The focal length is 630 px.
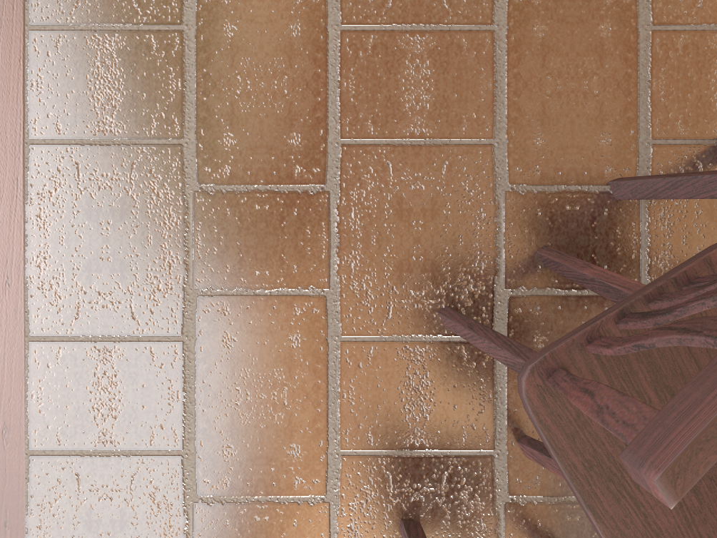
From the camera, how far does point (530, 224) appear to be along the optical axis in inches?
65.5

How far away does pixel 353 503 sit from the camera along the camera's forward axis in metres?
1.67

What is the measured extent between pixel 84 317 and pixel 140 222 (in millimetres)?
291

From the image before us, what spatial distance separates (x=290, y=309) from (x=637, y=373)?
1011mm

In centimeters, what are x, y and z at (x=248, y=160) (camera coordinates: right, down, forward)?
(-29, -29, 167)

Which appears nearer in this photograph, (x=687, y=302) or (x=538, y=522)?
(x=687, y=302)

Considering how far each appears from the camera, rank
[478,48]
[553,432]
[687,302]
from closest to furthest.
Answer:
[687,302]
[553,432]
[478,48]

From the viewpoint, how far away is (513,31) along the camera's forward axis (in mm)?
1663

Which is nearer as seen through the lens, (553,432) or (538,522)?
(553,432)

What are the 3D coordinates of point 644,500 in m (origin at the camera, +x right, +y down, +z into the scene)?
(0.37, 0.30, 0.81)

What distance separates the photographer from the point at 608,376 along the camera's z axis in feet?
2.66

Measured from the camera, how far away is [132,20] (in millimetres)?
1666

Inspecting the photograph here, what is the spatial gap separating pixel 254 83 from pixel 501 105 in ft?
2.15

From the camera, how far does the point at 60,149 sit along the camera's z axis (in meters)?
1.67

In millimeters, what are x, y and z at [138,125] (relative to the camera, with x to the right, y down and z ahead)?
(-580, -379, 1667)

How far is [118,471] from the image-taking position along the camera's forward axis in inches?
65.7

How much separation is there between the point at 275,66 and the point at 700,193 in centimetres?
106

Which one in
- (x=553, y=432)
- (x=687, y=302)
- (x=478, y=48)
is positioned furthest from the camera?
(x=478, y=48)

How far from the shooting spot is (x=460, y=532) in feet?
5.47

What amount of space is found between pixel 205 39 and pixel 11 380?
1.03 m

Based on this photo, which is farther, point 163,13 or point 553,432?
point 163,13

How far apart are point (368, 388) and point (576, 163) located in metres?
0.81

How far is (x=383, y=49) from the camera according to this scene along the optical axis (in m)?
1.66
